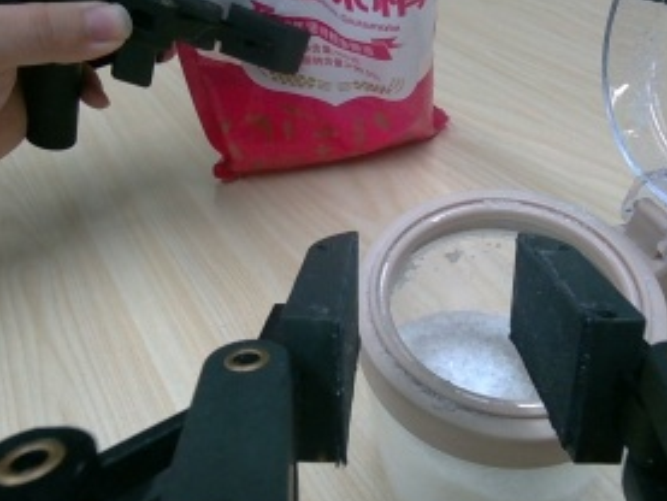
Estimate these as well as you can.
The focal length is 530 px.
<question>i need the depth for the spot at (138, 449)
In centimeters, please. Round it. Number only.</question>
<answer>7</answer>
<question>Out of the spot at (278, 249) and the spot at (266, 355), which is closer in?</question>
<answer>spot at (266, 355)</answer>
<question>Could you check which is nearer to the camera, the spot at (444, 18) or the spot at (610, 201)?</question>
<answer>spot at (610, 201)</answer>
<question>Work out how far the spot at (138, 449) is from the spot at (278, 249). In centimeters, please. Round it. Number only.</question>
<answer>22</answer>
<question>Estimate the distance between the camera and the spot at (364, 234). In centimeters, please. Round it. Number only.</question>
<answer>28</answer>
